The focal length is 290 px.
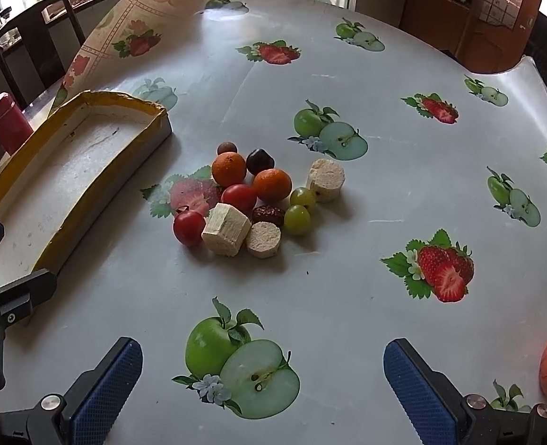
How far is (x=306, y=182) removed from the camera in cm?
28.8

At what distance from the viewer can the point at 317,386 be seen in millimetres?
184

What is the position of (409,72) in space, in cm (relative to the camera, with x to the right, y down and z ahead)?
(22.7, -25.7, 40.5)

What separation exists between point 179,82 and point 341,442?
18.25 inches

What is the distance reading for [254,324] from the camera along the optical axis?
21.5cm

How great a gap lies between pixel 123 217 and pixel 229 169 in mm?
123

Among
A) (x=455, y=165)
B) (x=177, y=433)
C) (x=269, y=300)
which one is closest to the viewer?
(x=177, y=433)

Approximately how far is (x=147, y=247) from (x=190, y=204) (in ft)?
0.203

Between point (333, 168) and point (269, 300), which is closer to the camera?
point (269, 300)

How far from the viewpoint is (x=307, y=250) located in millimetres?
254

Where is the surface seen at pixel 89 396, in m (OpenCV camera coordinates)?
(-0.056, 0.050, 0.063)

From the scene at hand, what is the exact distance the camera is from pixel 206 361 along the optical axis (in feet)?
0.645

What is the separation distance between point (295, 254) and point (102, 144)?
0.989ft

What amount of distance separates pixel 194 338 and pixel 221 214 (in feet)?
0.339

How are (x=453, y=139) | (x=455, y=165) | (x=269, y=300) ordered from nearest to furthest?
(x=269, y=300) → (x=455, y=165) → (x=453, y=139)

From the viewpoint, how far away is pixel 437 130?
342 millimetres

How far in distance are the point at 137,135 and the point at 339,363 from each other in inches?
11.73

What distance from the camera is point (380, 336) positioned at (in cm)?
20.5

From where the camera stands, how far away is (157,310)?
0.223 m

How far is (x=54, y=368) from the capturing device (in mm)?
184

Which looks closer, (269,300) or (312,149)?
(269,300)

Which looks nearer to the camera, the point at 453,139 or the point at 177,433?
the point at 177,433

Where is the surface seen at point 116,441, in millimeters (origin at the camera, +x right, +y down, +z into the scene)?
(-123, 167, 154)
